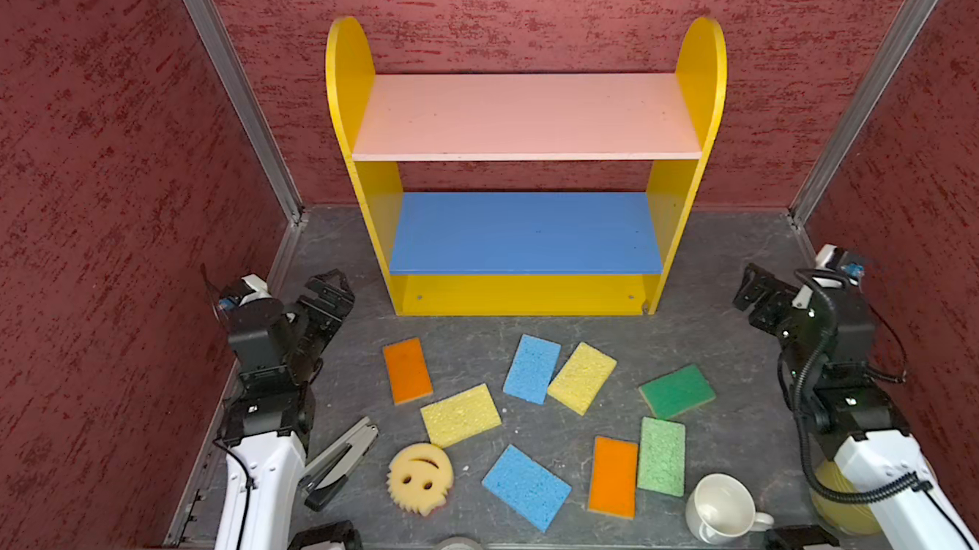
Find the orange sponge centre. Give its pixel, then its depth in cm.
(613, 469), 85.0 cm
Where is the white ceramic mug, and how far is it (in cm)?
(718, 505), 81.7 cm
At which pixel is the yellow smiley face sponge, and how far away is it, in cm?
(423, 468), 82.7 cm
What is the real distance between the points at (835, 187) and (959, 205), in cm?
33.9
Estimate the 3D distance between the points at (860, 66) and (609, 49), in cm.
47.9
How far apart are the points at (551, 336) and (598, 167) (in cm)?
40.1
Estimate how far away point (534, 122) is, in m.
0.788
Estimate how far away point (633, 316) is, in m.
1.059
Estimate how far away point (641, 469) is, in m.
0.844
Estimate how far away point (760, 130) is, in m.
1.110
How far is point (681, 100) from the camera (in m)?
0.826
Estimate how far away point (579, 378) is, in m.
0.948
